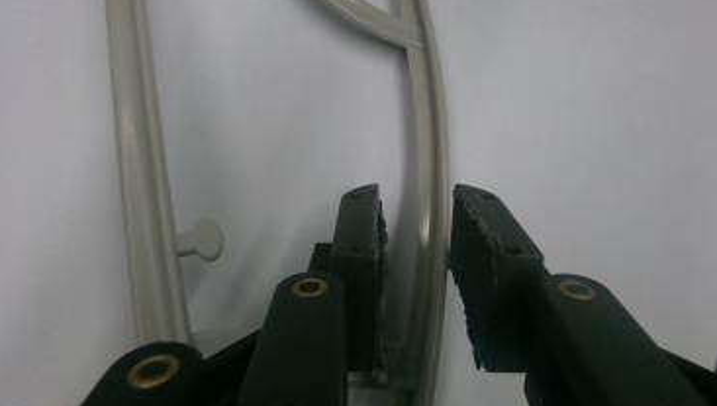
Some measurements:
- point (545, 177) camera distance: 14 centimetres
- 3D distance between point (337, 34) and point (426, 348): 11 centimetres
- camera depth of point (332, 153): 14 centimetres
